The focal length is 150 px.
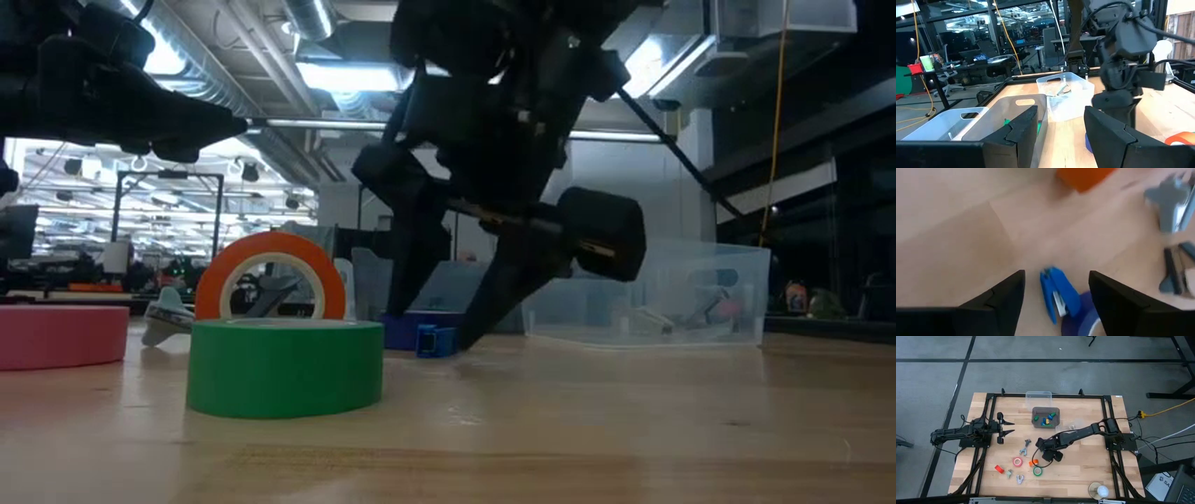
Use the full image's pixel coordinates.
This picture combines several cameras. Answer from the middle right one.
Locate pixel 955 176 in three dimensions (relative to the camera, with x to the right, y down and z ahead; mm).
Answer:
(-60, -50, 100)

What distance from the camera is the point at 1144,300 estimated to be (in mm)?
63

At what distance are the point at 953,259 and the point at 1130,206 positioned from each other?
158 mm

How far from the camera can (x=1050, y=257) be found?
0.401 feet

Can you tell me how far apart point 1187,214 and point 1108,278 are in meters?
0.125

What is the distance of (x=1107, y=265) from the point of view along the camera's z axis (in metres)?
0.139

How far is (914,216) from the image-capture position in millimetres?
94

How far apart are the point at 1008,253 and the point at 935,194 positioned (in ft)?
0.197

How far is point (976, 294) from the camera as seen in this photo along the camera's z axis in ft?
0.349

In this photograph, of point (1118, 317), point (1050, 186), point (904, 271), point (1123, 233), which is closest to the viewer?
point (1118, 317)

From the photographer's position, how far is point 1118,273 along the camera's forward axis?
143 millimetres

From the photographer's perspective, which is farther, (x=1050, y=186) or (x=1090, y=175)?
(x=1050, y=186)

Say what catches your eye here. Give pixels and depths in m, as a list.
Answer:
- blue tape roll [1087,316]: 0.107 m
- small blue stapler [1057,294]: 0.109 m

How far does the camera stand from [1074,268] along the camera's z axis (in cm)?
12.9

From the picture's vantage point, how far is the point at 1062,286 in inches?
4.25

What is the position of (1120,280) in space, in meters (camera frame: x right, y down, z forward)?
(0.072, 0.028, 0.144)

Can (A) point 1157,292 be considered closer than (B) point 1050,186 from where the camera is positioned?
No

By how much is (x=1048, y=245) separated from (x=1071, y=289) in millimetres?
38
